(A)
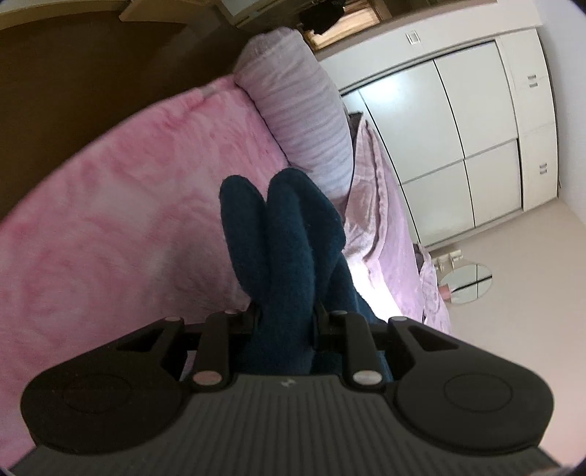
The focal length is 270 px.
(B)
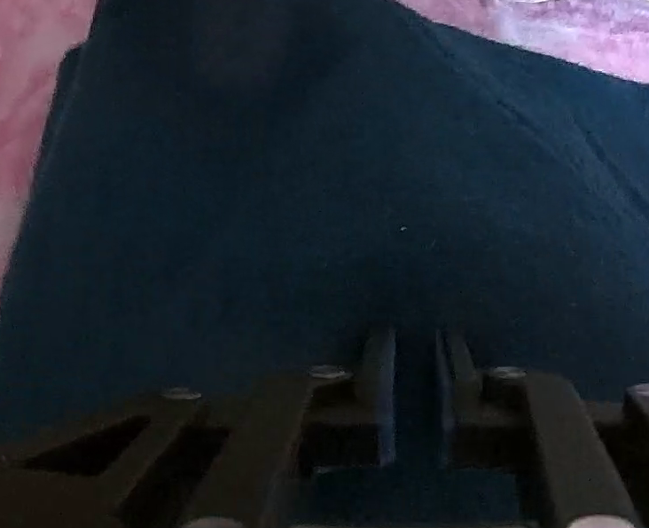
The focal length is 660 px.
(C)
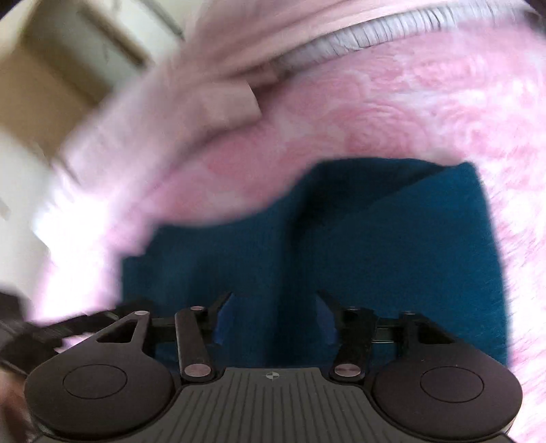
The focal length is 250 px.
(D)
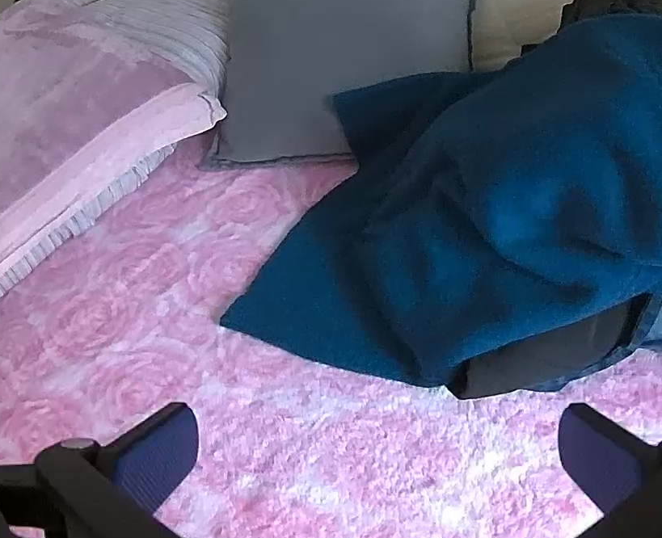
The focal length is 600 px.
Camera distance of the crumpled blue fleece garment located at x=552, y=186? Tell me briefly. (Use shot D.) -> About 47.0 cm.
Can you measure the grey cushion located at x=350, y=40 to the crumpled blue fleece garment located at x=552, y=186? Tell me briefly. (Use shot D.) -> Around 44.4 cm, point to point.
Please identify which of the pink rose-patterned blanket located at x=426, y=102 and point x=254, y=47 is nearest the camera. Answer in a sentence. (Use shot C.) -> The pink rose-patterned blanket located at x=426, y=102 is closer.
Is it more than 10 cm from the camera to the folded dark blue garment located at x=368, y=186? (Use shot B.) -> Yes.
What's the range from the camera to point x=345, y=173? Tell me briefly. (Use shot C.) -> Depth: 20.2 cm.
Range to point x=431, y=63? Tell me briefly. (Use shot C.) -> Around 22.7 cm.
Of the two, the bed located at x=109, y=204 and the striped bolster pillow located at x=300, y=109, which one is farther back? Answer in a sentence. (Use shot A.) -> The striped bolster pillow is deeper.
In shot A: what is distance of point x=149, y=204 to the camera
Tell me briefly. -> 19.6 cm from the camera.
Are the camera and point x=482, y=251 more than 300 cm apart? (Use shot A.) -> No.
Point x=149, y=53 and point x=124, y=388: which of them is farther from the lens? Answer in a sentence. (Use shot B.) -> I think point x=149, y=53.
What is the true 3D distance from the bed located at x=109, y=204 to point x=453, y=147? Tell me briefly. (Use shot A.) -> Close to 235.7 cm.
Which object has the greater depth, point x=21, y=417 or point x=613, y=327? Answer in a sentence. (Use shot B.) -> The farther one is point x=613, y=327.
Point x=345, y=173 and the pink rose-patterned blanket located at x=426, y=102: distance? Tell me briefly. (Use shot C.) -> Straight line: 14.1 cm.
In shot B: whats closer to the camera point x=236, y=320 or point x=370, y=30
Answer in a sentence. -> That would be point x=236, y=320.
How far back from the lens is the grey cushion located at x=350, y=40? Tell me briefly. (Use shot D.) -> Looks like 80.3 cm.
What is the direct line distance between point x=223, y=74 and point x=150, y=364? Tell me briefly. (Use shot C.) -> 37.9 cm
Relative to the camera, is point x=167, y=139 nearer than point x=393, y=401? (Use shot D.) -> No.
